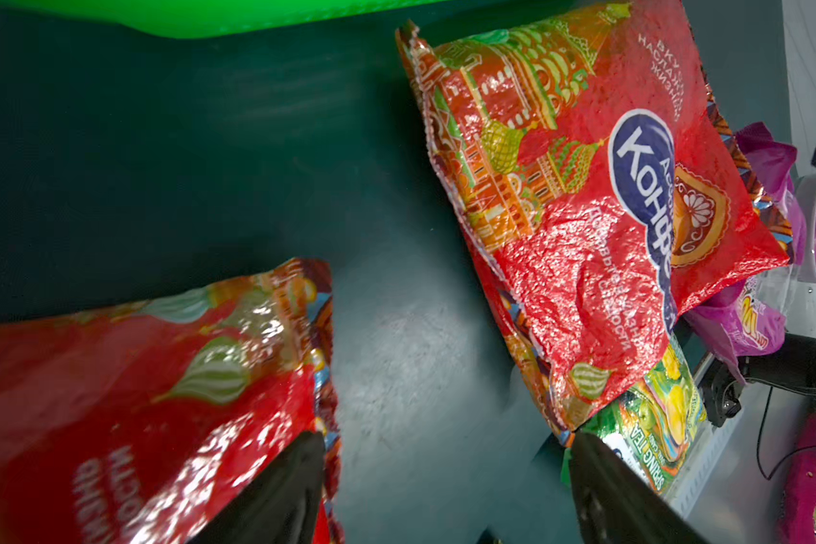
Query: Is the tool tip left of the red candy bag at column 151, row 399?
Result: Nope
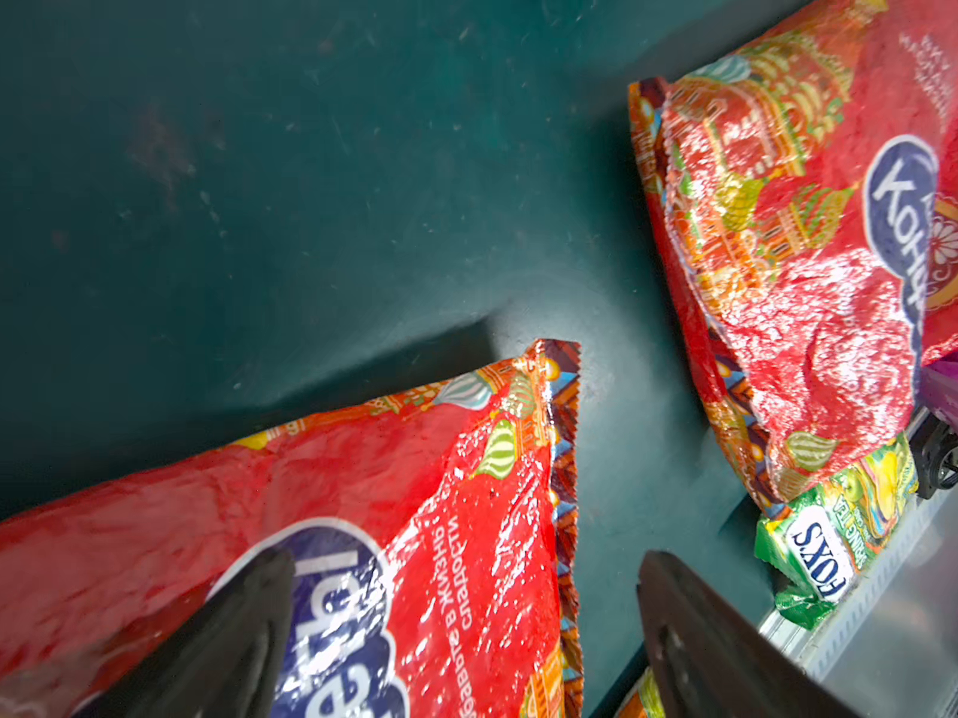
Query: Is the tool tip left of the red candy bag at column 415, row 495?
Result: Nope
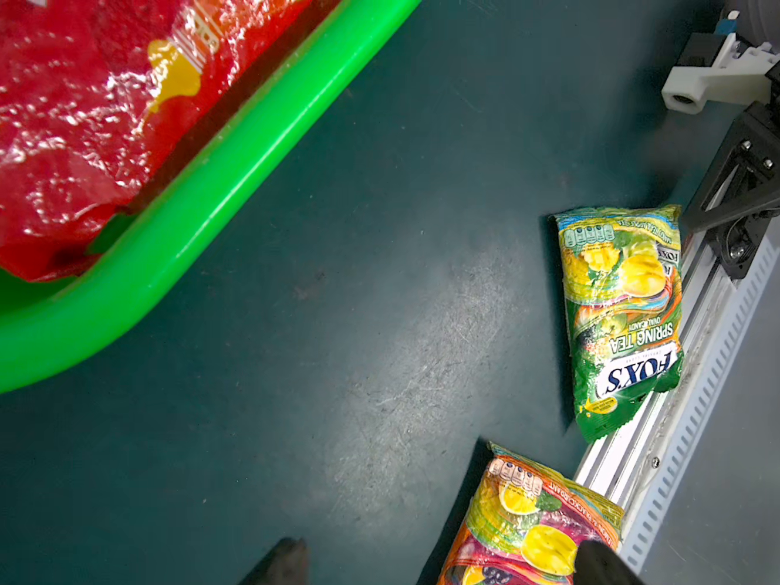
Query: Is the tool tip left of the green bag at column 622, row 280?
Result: Yep
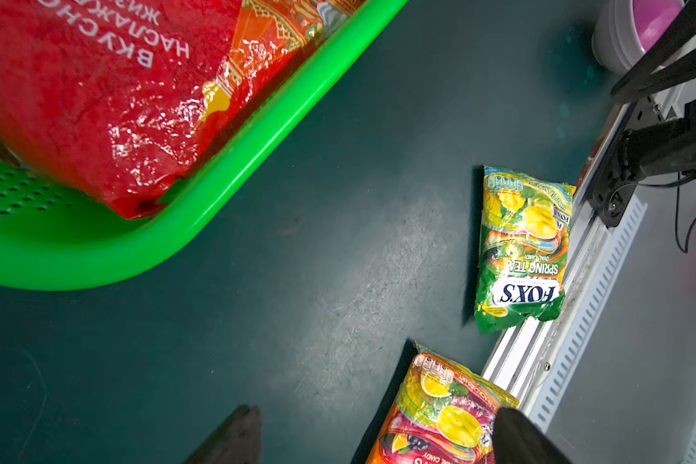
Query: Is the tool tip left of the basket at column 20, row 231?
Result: Nope
